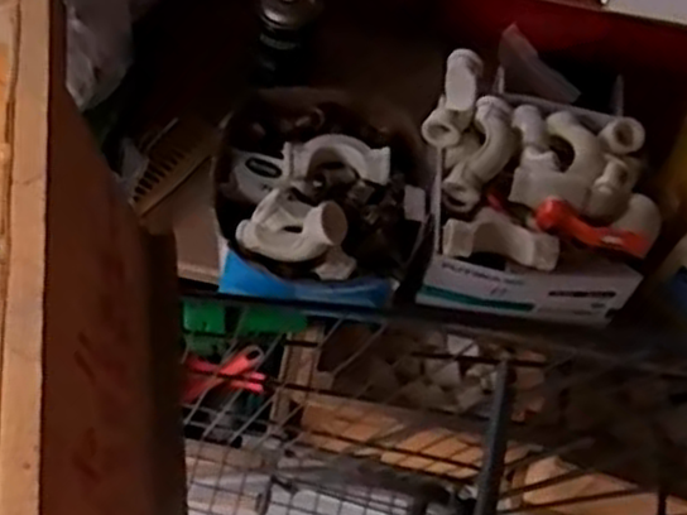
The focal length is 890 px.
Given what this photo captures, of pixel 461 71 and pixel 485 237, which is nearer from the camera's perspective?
pixel 485 237

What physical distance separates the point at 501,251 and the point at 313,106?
24.1 centimetres

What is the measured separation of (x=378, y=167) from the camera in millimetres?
841

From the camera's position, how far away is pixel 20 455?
0.310 meters

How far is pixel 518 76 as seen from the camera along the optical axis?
1011 mm

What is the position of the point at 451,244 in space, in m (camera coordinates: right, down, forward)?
(0.096, -0.012, 0.799)

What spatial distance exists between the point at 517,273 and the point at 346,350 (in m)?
0.466

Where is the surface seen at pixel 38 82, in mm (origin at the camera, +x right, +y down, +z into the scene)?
(-135, -77, 390)

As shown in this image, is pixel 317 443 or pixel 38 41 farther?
pixel 317 443

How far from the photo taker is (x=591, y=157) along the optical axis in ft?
2.833

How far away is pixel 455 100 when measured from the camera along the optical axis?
0.904 meters

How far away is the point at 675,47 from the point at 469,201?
0.310 metres

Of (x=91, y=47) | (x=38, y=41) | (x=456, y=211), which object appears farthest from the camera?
(x=456, y=211)

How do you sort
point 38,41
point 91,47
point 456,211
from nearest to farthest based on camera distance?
point 38,41, point 91,47, point 456,211

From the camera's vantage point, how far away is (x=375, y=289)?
80.2 centimetres

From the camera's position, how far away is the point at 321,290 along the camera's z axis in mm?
803

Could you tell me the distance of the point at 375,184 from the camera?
84.7 cm

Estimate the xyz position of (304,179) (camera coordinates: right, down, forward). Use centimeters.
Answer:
(-3.7, -7.4, 84.6)

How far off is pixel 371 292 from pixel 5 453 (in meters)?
0.514

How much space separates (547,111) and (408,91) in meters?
0.222

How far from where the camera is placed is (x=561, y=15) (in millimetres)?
1026

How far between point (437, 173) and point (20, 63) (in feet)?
1.688

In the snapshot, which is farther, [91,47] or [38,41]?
[91,47]
